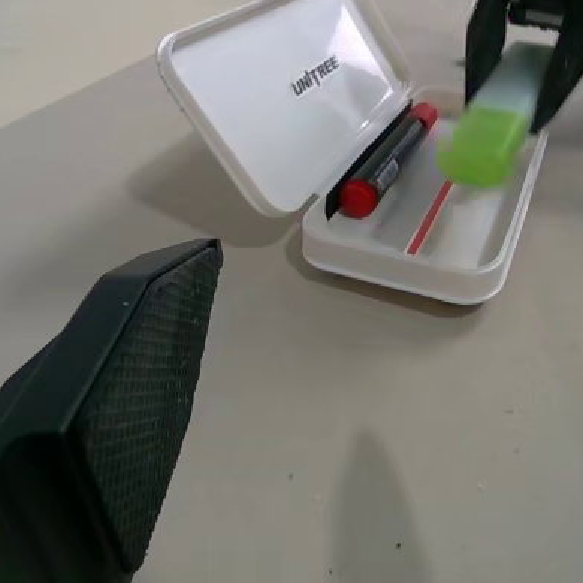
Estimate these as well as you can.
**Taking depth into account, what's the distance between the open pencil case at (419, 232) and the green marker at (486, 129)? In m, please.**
~0.056 m

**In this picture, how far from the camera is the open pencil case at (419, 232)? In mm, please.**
~271 mm

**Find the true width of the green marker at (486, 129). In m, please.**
~0.030 m

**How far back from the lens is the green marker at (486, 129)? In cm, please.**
~24.7 cm

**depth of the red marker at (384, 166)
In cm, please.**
~28.4 cm

